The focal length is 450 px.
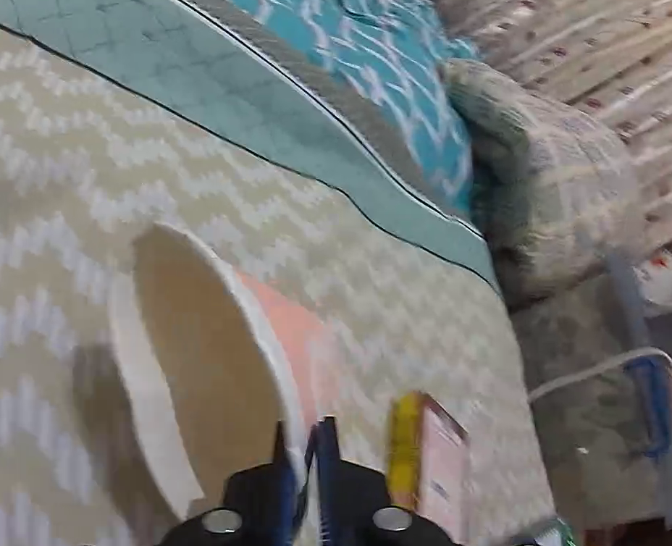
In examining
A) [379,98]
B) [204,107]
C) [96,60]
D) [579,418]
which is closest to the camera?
[96,60]

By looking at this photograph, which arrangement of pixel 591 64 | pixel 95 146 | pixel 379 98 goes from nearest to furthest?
pixel 95 146 < pixel 379 98 < pixel 591 64

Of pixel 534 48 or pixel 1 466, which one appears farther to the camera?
pixel 534 48

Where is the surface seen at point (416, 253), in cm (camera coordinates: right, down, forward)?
(7.5, -1.9, 41.3)

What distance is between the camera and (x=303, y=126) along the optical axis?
0.336 metres

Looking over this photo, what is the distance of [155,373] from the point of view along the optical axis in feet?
0.427

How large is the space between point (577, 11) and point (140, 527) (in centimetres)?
164.5

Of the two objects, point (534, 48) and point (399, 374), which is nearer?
point (399, 374)

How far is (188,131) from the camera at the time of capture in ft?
0.797

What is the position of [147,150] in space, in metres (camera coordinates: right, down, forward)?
(-0.094, -0.065, 0.206)

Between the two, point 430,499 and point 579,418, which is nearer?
point 430,499

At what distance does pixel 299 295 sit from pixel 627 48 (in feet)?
4.708

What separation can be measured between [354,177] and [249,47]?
0.464 ft

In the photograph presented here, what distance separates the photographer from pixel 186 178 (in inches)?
8.68

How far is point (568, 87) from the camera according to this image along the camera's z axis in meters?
1.180

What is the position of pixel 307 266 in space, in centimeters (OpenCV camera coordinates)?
(-1.7, -0.4, 26.1)

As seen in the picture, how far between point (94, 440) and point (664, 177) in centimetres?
143.6

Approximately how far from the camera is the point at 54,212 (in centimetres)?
14.9

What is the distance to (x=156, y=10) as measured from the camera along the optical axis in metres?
0.234

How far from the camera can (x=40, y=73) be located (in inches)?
6.68

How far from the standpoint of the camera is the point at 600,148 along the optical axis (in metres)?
0.798

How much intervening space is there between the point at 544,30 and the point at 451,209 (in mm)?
1139

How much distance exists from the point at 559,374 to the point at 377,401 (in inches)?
20.35
